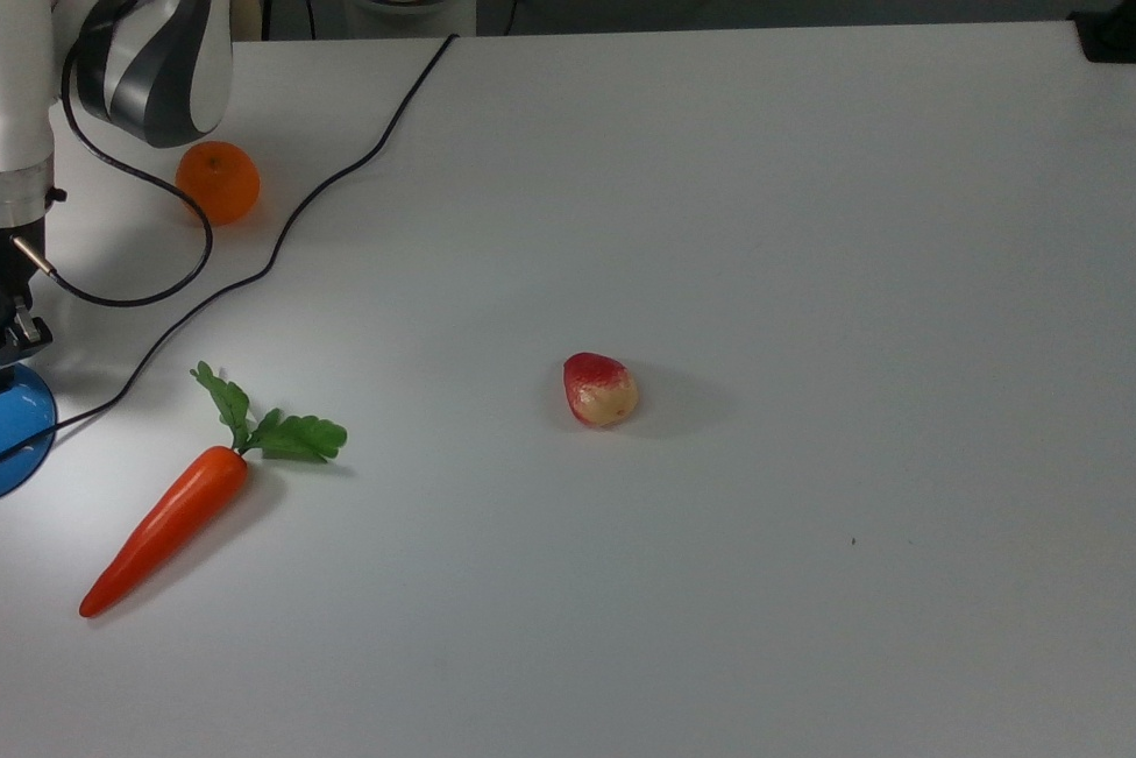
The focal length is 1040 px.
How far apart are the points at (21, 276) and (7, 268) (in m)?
0.01
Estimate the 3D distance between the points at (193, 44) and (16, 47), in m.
0.12
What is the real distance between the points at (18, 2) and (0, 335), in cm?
28.4
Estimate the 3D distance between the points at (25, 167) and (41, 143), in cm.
2.0
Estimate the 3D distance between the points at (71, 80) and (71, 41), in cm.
2.8
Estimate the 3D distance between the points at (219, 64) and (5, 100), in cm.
14.8
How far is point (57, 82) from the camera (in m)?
0.74
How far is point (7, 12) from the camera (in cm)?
64.2
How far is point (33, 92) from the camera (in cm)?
68.5
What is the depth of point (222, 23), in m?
0.74
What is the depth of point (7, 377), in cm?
86.9
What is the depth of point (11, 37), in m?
0.65
